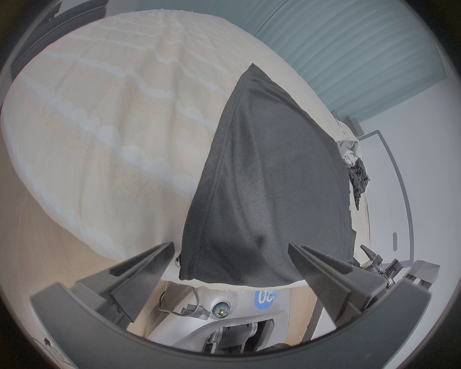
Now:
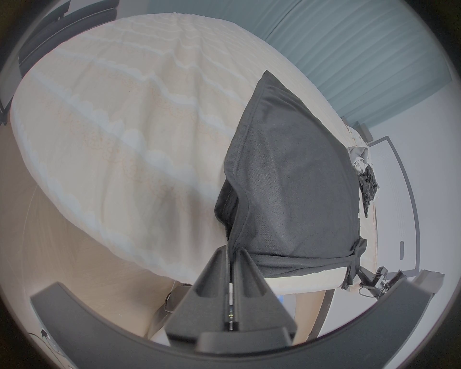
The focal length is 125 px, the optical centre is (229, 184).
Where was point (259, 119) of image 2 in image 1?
[241, 111]
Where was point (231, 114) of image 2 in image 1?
[210, 106]
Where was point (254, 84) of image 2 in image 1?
[237, 76]
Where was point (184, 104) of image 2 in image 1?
[161, 98]
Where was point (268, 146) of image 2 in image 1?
[250, 138]
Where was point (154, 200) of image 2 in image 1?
[128, 196]
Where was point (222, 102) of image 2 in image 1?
[202, 95]
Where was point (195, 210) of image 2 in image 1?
[170, 205]
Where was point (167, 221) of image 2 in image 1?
[142, 217]
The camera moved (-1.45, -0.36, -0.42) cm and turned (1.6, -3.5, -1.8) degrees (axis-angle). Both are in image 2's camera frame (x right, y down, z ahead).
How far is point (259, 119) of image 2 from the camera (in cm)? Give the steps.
In image 1: (241, 111)
Lens distortion: too large to triangulate
Depth ≈ 17.7 cm
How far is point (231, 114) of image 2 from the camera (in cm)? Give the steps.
In image 1: (210, 106)
Lens distortion: too large to triangulate
Depth ≈ 15.6 cm
